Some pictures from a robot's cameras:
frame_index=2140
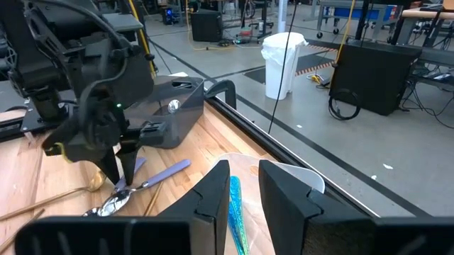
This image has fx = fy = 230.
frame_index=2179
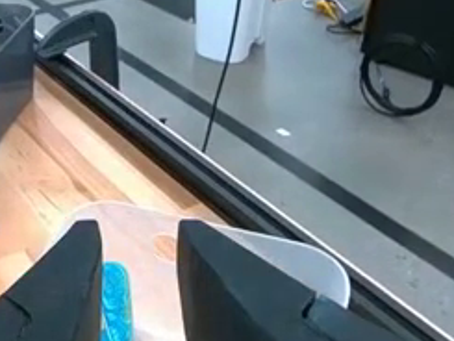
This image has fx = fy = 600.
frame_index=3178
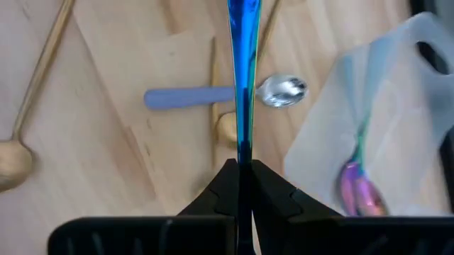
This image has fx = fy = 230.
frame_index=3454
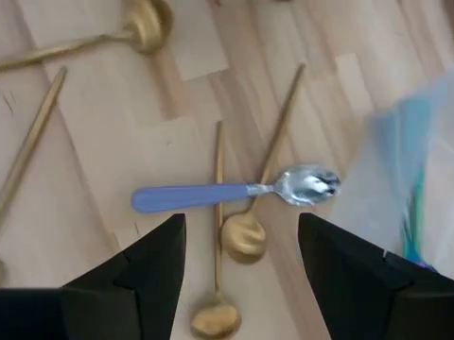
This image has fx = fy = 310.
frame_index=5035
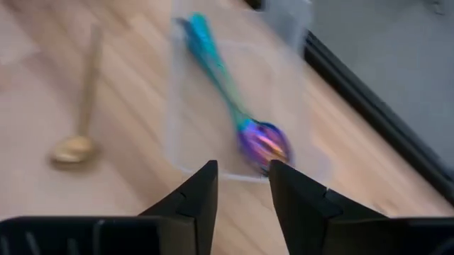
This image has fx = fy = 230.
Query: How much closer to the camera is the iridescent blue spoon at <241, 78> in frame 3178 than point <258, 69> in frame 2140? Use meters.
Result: 3.09 metres
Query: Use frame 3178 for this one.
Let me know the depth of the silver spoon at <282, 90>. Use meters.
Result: 0.24 metres
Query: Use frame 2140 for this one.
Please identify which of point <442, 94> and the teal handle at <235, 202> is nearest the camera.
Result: the teal handle at <235, 202>
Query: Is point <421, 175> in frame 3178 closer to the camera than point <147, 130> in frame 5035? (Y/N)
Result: N
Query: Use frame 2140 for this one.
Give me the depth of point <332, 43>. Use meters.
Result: 3.60 metres
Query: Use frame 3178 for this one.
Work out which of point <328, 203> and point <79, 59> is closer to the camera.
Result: point <79, 59>
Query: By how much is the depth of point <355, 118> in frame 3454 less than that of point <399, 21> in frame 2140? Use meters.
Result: 1.91 metres
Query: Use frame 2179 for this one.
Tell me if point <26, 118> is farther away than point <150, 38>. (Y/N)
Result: N
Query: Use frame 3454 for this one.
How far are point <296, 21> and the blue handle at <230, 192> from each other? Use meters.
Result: 0.16 metres
